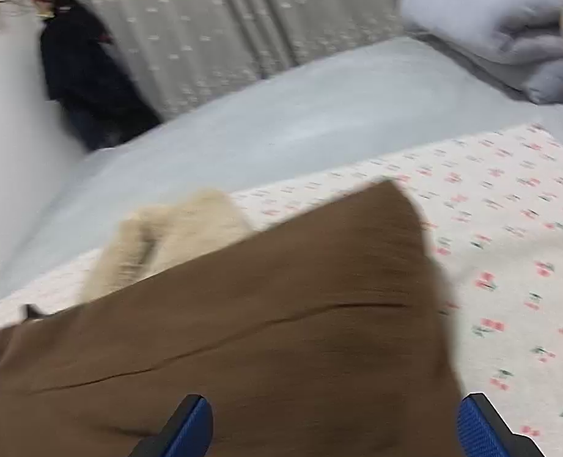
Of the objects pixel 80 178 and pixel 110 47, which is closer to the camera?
pixel 80 178

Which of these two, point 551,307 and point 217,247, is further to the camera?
point 217,247

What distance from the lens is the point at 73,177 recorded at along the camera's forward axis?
4.542ft

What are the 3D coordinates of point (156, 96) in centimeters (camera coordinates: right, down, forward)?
(-79.9, -85.8, 221.8)

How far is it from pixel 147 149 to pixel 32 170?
46.06 inches

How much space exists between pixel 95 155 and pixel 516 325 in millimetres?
1657

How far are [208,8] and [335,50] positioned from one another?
78.0 cm

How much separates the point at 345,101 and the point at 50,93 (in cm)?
197.6

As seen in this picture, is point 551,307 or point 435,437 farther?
point 551,307

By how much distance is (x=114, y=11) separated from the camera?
191.3cm

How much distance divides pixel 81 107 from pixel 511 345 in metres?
2.348

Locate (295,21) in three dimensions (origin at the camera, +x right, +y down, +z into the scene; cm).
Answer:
(3.9, -118.9, 192.2)

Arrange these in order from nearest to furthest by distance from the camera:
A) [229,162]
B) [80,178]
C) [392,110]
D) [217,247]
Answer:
[217,247] < [392,110] < [229,162] < [80,178]

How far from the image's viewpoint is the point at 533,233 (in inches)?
9.75

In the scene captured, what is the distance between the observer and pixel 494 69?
513 mm

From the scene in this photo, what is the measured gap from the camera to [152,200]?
70.1 cm

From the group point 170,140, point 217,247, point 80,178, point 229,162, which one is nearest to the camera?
point 217,247

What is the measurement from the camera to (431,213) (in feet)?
1.050

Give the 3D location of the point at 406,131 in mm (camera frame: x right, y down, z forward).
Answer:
(168, -141, 498)

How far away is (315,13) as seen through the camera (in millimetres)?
1901

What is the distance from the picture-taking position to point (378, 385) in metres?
0.153

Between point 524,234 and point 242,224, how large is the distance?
234 millimetres

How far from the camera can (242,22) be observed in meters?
1.938
